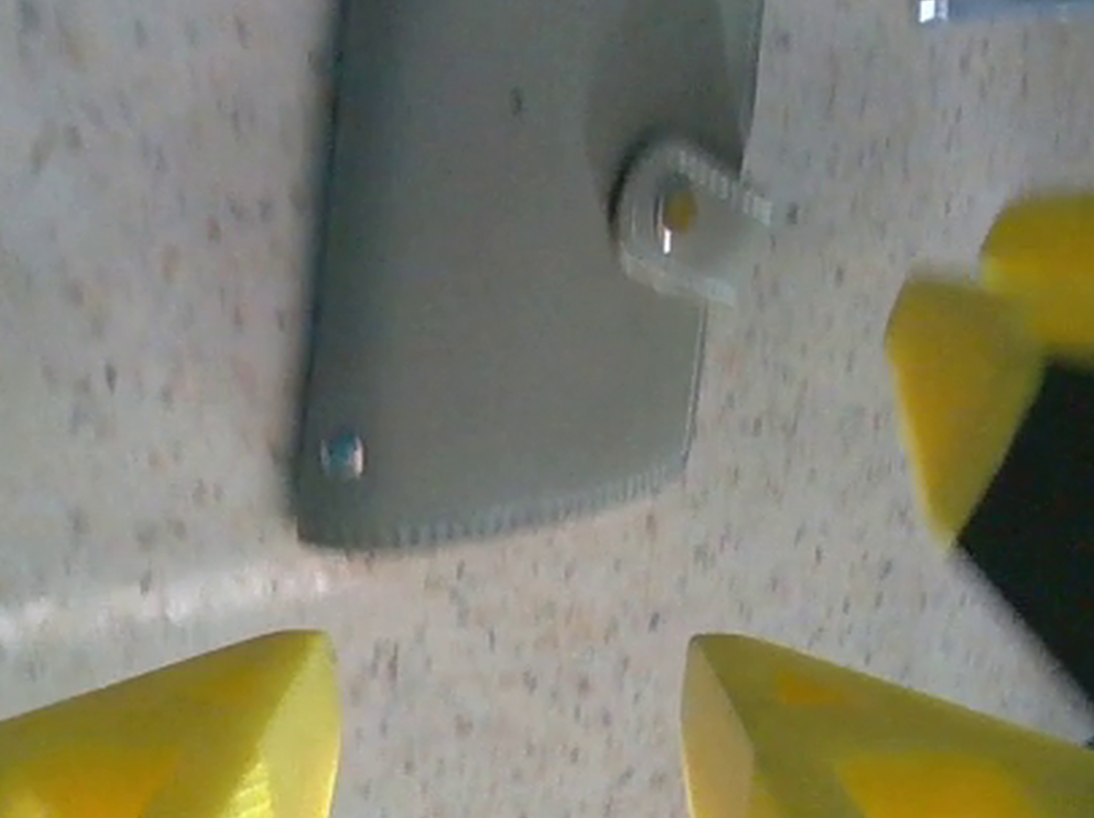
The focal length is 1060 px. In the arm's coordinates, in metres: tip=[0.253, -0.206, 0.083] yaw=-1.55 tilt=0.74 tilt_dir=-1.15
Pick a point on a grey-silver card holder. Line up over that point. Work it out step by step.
Grey-silver card holder: at (552, 14)
Where the gripper would land: (177, 454)
Error right in the picture ≈ 0.054 m
Error up in the picture ≈ 0.062 m
Picture right, in the arm's axes = (cos(yaw), sin(yaw)) = (cos(-1.55), sin(-1.55)) = (0.021, -1.000)
Picture up, in the arm's axes = (-sin(yaw), cos(yaw)) = (1.000, 0.021)
Move = error right × picture right + error up × picture up = 0.054 × (0.021, -1.000) + 0.062 × (1.000, 0.021) = (0.063, -0.053) m
New position = tip + move = (0.253, -0.206) + (0.063, -0.053) = (0.316, -0.259) m
Distance to move = √(0.063² + (-0.053)²) = 0.082 m
Lined up already (within 0.02 m)? 0.082 ≥ 0.02, so no
